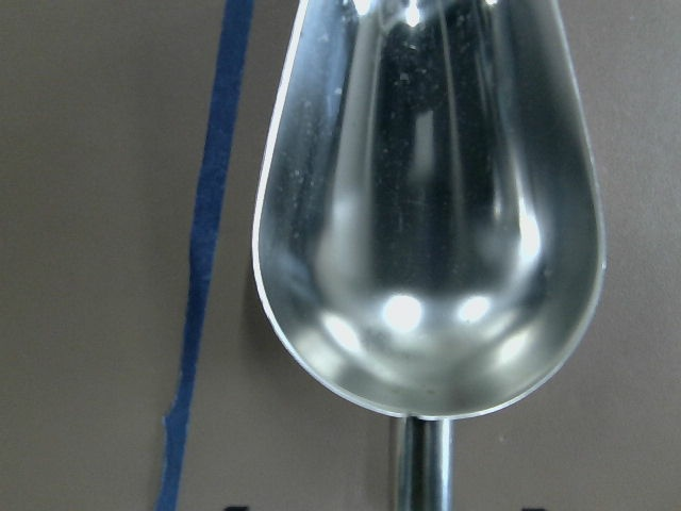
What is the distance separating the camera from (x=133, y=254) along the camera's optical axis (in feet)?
0.59

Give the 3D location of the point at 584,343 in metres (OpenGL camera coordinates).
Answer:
(0.092, -0.034, -0.186)

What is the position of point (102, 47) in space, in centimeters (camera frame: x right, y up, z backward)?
(-8.5, 7.3, -17.4)

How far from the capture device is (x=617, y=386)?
0.19 m

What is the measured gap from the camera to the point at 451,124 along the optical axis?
167 millimetres

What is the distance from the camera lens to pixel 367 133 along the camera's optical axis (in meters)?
0.17

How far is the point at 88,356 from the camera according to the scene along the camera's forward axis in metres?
0.18

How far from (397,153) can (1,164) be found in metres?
0.14

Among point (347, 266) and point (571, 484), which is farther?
point (571, 484)

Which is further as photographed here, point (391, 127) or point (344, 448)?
point (344, 448)

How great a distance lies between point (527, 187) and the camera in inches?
6.70

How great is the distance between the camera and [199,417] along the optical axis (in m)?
0.19

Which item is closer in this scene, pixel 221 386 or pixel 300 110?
pixel 300 110

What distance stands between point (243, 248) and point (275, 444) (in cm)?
7.6

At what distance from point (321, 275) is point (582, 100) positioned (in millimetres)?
113

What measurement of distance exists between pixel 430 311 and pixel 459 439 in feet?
0.19

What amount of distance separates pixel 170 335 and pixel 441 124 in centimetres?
12.4

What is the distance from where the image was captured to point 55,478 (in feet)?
0.62

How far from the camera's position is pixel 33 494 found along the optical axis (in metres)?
0.19

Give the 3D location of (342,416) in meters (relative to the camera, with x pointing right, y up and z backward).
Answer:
(0.000, -0.062, -0.187)
